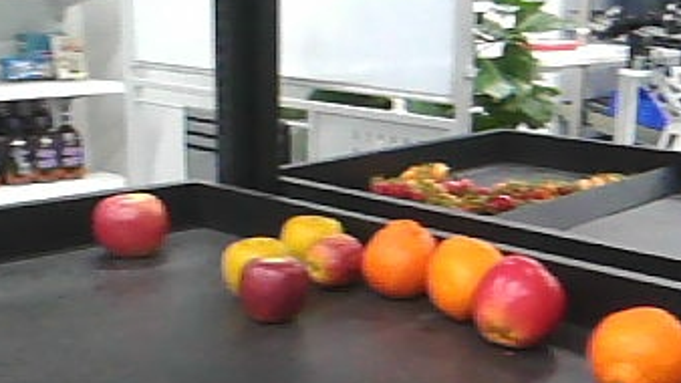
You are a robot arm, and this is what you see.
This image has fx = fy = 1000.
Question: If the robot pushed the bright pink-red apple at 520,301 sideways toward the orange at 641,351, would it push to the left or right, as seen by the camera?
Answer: right

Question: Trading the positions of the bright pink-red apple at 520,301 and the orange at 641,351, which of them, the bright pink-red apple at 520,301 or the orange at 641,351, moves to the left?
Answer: the orange

